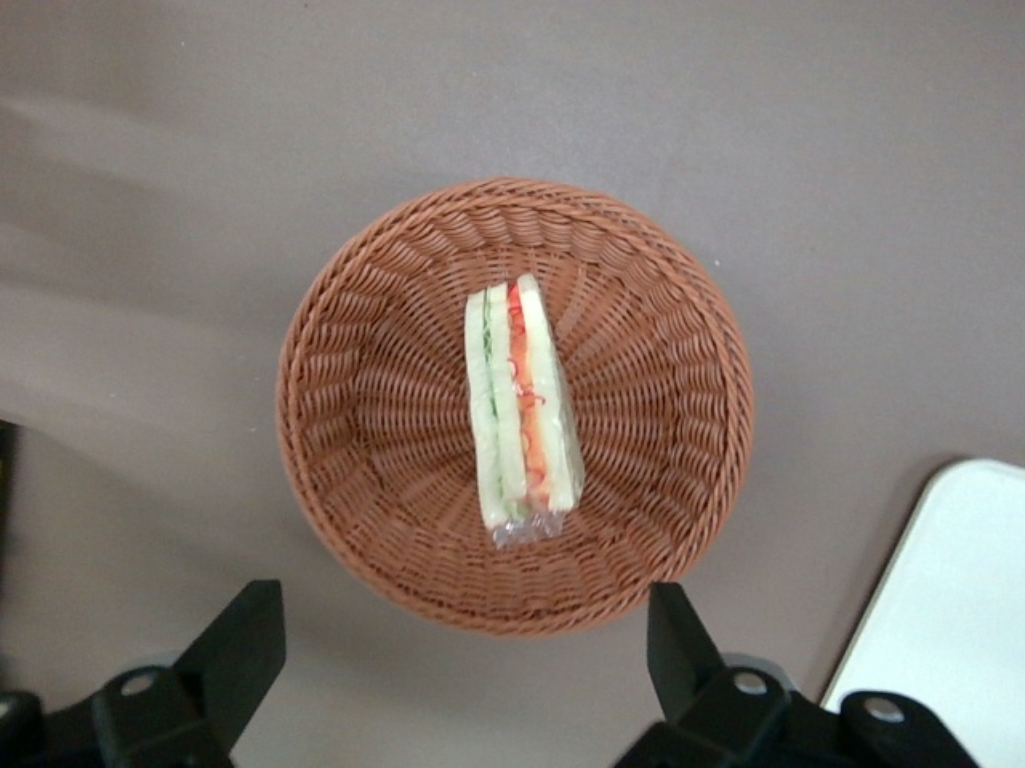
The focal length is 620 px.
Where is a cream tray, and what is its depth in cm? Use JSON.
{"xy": [960, 607], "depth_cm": 45.3}
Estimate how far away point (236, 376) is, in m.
0.437
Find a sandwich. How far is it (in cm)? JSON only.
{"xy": [522, 415], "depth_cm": 33.0}
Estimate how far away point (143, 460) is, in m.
0.456
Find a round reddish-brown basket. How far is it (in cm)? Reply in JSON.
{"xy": [353, 482], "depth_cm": 42.5}
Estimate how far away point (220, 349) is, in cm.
43.3
